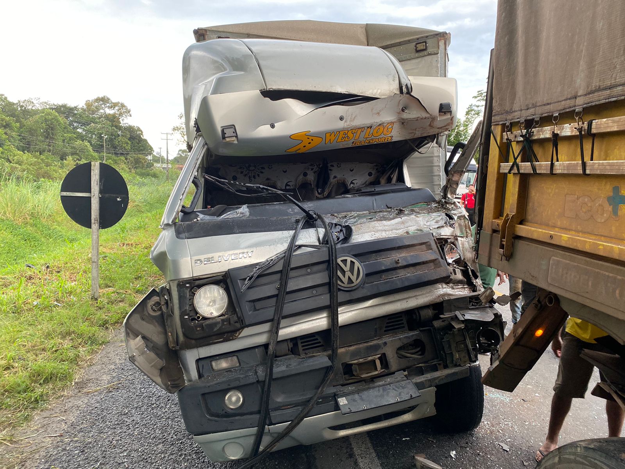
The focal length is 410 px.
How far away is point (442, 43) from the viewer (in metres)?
5.38

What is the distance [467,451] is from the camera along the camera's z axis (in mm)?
2699

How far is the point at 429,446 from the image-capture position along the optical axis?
108 inches

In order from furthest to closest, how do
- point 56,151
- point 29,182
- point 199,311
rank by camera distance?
1. point 56,151
2. point 29,182
3. point 199,311

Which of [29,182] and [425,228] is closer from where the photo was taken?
[425,228]

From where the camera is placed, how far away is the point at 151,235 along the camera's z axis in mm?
11141

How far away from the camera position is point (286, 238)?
2477mm

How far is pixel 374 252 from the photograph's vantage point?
249 cm

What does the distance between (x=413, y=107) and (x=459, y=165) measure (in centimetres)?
64

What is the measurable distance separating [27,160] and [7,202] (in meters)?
10.5

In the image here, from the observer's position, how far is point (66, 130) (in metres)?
29.5

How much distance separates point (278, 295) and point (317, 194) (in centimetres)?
203

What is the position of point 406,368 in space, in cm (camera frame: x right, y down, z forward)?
(57, 81, 246)

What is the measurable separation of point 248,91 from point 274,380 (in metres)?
1.99

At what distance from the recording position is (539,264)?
1.59 m

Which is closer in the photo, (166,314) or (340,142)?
(166,314)

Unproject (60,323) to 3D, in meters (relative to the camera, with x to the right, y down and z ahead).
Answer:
(-2.97, 1.05, 4.82)

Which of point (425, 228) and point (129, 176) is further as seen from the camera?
point (129, 176)

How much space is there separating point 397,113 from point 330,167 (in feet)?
3.23

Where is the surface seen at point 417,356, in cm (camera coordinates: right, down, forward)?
(65, 75, 250)

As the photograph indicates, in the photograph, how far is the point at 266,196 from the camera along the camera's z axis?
3.52m

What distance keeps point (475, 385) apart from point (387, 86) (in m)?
2.34

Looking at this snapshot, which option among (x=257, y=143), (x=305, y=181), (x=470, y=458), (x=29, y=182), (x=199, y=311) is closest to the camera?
(x=199, y=311)
